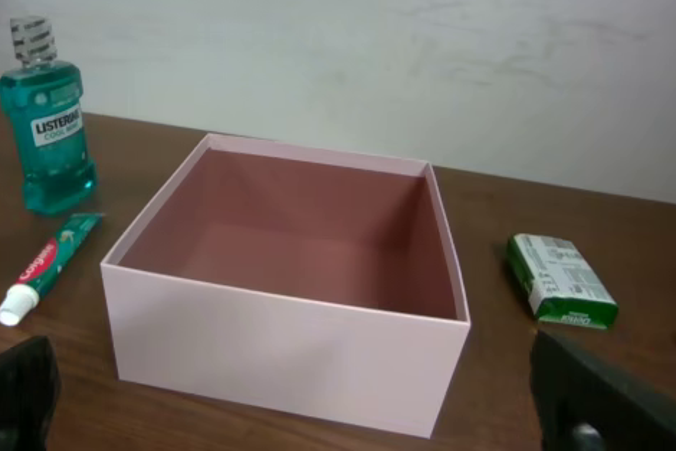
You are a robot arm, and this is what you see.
### After applying np.flipud to the image, which would appear lower, the teal mouthwash bottle at column 38, row 88 or the toothpaste tube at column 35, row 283?
the teal mouthwash bottle

### Working up from the photo's lower edge, would the teal mouthwash bottle at column 38, row 88 be met sooner than the toothpaste tube?
no

### Suppose someone pokes the teal mouthwash bottle at column 38, row 88 so it slides right in the picture; does it go away from the centre or toward the centre of the frame?
toward the centre

### If someone accidentally deleted half the image and the toothpaste tube survived, which half went, left or right?
right

